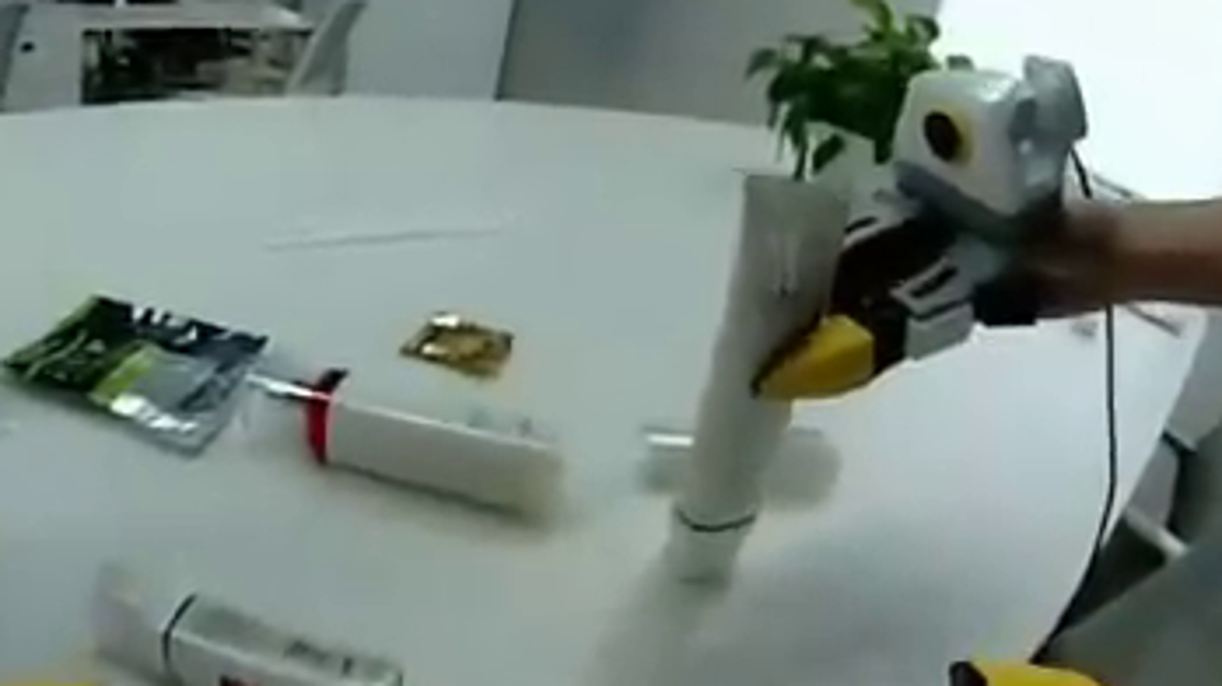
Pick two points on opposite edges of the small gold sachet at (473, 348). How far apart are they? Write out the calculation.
True span ≈ 6.7 cm
Edges: (416, 331), (510, 359)
Apparent span = sqrt((510 - 416)^2 + (359 - 331)^2) = 98 px
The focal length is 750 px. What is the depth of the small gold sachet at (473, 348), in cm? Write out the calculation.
Distance = focal length * true span / apparent span = 750 * 6.7 / 98 = 51.3 cm
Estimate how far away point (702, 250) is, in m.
0.775
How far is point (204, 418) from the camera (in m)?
0.373
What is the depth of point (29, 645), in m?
0.227
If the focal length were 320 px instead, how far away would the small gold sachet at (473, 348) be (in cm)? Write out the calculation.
Distance = focal length * true span / apparent span = 320 * 6.7 / 98 = 21.9 cm
